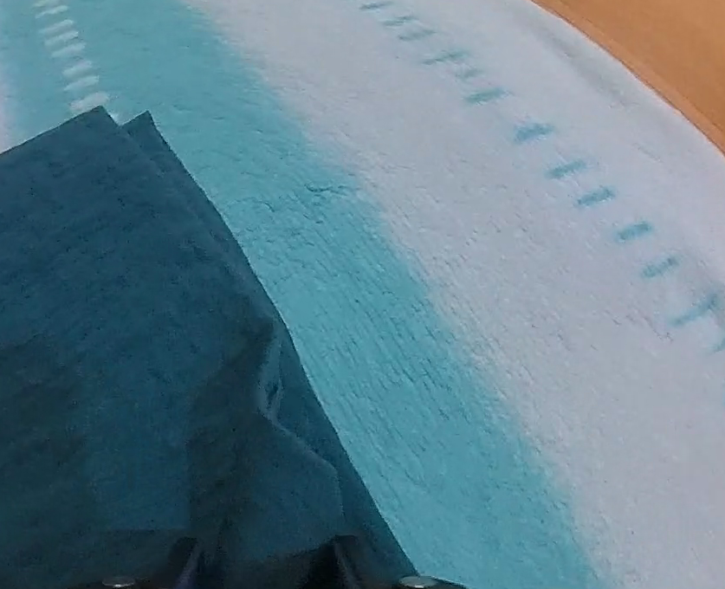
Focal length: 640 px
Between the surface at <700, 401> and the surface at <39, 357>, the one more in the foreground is the surface at <39, 357>.
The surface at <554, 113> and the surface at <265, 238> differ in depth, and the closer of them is the surface at <265, 238>.
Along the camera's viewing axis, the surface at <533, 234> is 23.0 cm out.
